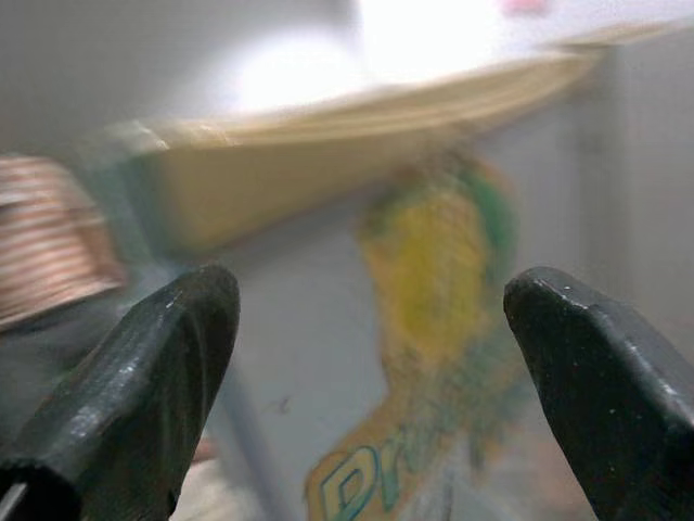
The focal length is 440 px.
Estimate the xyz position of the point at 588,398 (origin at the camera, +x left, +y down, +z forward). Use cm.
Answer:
(-3.9, 2.3, 7.0)

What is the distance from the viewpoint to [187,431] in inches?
2.84

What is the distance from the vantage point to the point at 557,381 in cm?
7.9

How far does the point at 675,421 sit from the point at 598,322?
18 millimetres

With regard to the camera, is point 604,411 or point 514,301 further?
point 514,301

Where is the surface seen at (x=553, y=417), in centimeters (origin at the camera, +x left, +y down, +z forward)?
(-3.9, 3.1, 8.2)

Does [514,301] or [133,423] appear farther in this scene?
[514,301]

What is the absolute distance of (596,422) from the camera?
6.9 centimetres

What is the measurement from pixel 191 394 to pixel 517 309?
0.225ft

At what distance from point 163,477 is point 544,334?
71 millimetres

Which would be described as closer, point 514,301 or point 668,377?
point 668,377

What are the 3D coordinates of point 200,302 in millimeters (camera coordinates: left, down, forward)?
(26, 8, 78)

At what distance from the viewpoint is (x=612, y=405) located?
0.065 meters

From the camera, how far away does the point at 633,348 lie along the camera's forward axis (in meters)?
0.064

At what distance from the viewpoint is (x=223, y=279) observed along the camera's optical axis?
97 millimetres

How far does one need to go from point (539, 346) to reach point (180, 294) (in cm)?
6.9

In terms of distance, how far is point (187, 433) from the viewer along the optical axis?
7.2 centimetres

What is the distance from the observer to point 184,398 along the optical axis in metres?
0.071

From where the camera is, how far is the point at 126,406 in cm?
5.7
